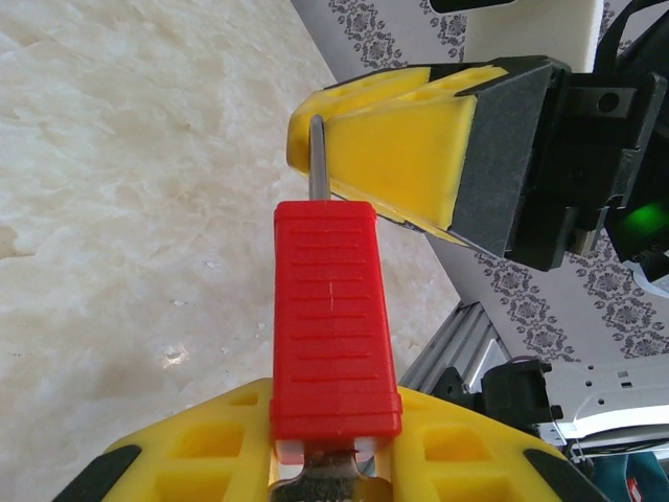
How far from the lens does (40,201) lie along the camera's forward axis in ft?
0.949

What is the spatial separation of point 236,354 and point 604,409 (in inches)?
13.14

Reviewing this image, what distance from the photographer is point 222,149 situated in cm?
44.6

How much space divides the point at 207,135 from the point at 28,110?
16.3cm

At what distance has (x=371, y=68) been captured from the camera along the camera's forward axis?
752mm

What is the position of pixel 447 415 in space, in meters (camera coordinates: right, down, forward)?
(0.022, 0.030, 0.075)

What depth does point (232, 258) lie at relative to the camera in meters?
0.393

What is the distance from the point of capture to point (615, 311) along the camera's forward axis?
2.128ft

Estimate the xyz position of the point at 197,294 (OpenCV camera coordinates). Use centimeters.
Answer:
(-11.1, 3.4, 34.9)

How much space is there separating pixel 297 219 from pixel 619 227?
0.212 m

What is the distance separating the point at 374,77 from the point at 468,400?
0.424 meters

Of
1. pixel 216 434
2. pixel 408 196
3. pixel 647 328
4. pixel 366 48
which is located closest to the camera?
pixel 216 434

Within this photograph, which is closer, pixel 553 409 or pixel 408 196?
pixel 408 196

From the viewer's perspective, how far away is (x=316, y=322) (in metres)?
0.070

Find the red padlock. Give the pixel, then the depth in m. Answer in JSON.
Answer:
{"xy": [335, 314], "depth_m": 0.071}

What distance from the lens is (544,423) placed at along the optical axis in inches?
15.15

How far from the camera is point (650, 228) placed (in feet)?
0.674

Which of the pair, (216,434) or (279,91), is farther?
(279,91)
